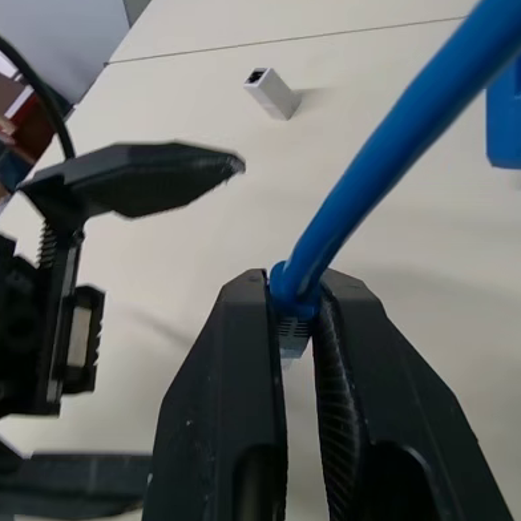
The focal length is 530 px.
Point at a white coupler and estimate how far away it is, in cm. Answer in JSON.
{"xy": [266, 92], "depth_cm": 33.1}
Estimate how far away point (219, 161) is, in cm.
13.7
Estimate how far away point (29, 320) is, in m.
0.171
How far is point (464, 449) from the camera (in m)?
0.061
